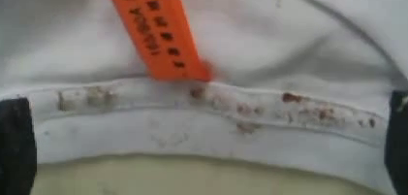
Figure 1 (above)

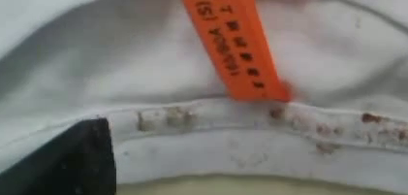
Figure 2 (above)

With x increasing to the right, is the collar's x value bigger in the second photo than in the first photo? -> yes
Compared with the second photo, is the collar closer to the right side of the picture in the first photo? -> no
